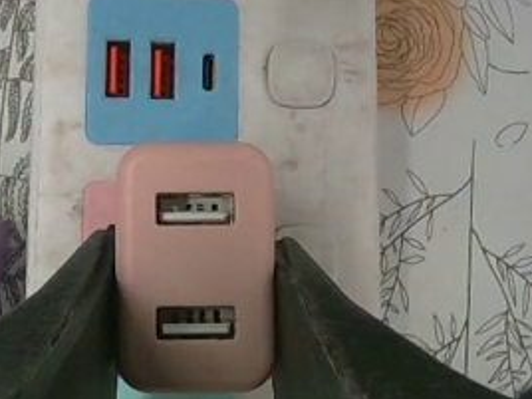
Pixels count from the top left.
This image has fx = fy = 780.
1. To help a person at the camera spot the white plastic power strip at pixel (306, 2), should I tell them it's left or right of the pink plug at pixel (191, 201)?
right
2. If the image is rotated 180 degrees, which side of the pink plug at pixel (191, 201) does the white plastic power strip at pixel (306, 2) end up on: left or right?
left
